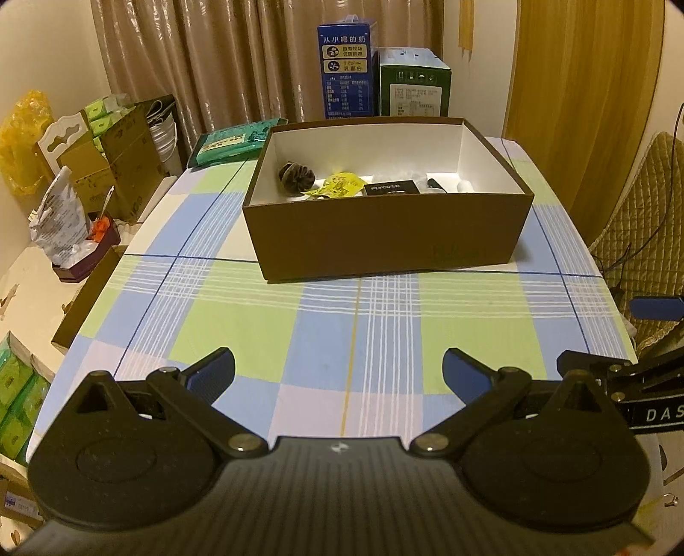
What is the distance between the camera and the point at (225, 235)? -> 0.469 meters
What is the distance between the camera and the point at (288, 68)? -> 1.256 meters
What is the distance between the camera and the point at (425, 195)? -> 0.311 meters
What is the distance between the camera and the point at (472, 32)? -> 0.715 meters
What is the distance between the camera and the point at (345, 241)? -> 0.353 meters
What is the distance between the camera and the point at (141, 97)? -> 1.364 meters
